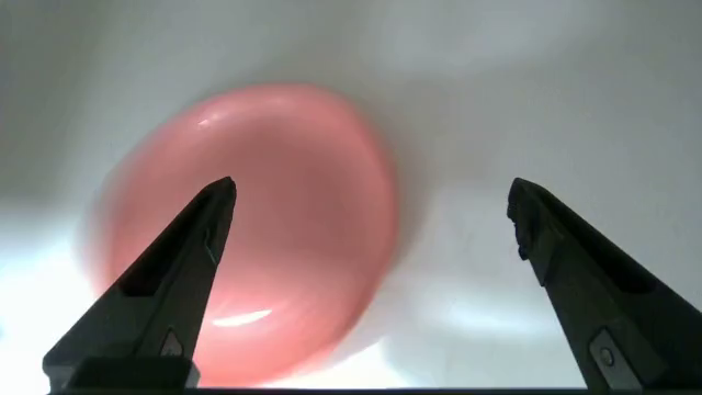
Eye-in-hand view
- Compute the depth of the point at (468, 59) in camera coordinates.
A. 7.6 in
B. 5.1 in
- A
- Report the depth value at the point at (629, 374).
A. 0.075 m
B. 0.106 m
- A
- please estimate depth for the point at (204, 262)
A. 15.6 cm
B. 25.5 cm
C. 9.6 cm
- C
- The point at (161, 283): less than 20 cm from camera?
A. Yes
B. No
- A
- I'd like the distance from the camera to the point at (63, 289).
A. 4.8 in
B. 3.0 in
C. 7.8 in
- C
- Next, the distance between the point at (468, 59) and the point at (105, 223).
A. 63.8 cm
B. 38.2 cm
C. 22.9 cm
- C
